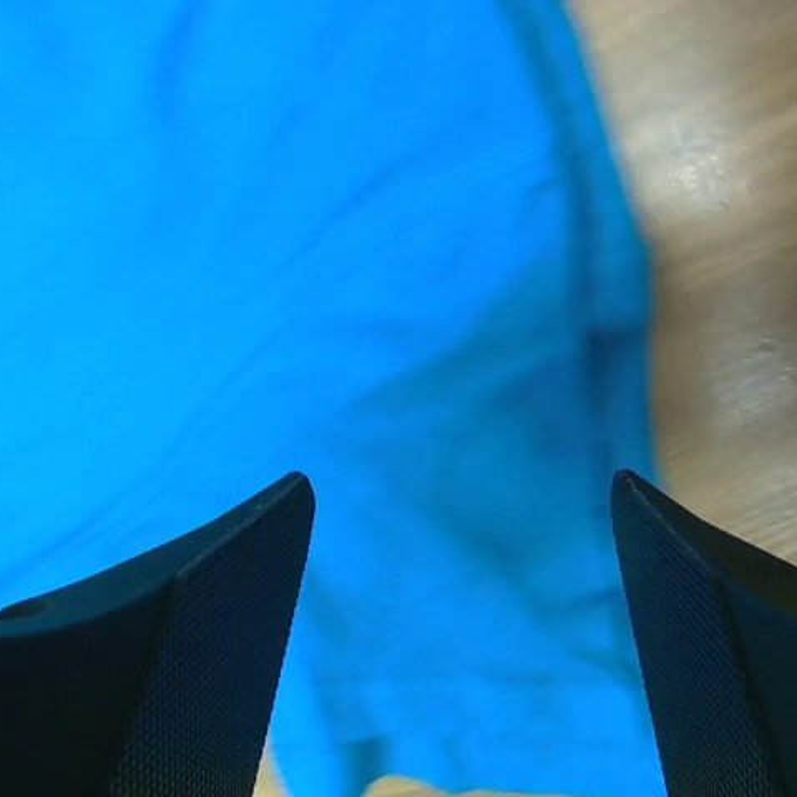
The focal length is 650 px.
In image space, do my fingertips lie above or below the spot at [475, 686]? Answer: above
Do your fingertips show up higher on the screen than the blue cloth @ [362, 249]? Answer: no
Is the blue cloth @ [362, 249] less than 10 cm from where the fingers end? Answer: yes
